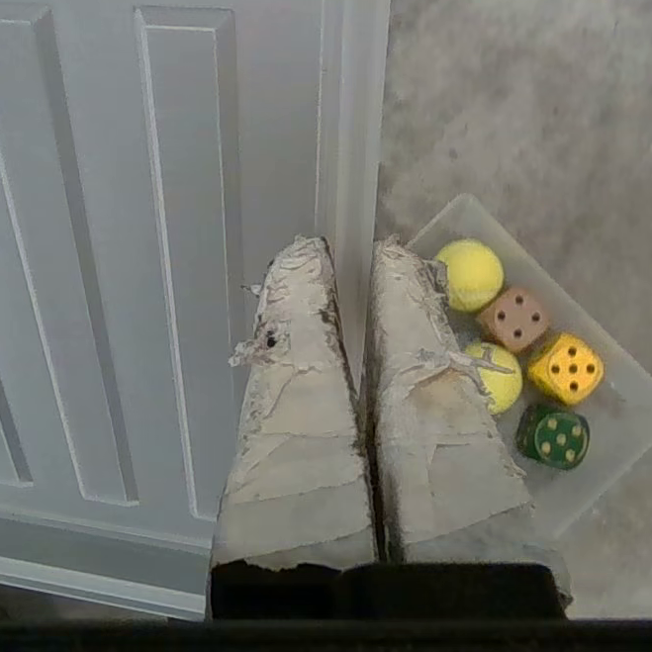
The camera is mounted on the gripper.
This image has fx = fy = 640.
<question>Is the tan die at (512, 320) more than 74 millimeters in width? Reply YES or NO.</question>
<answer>NO.</answer>
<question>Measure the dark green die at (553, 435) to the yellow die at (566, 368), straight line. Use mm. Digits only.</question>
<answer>61</answer>
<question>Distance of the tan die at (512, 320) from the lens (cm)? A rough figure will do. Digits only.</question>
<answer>57</answer>
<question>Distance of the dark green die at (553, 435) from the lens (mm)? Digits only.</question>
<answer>561</answer>
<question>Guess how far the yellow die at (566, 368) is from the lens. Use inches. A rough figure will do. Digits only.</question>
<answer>22</answer>
